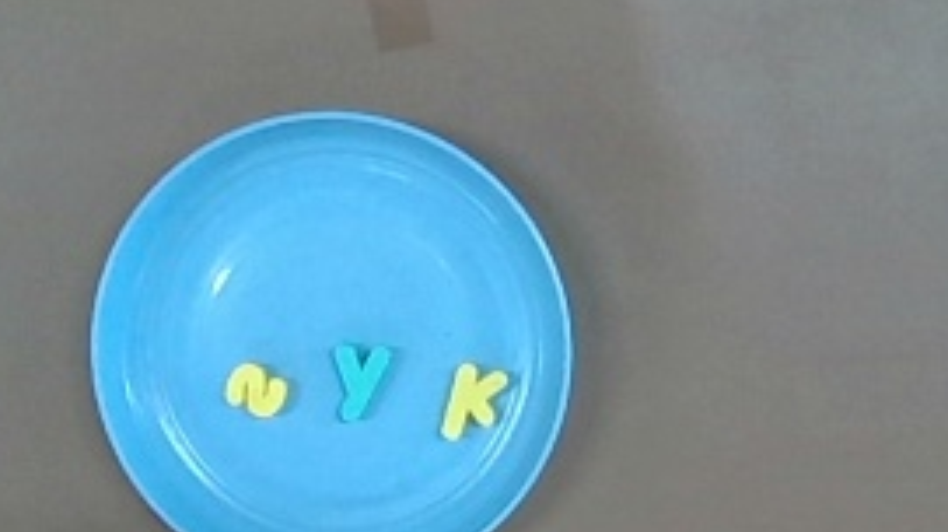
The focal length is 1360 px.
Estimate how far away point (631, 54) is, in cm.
57.2
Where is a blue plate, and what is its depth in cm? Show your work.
Position in the image: (306, 239)
Edges: (162, 180), (501, 519)
Size in pixels = sqrt((501 - 162)**2 + (519 - 180)**2) = 479 px
Real size ~ 19.8 cm
Depth = focal length * real size / size in pixels = 1360 * 19.8 / 479 = 56.2 cm
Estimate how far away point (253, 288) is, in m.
0.577
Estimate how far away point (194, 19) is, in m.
0.570
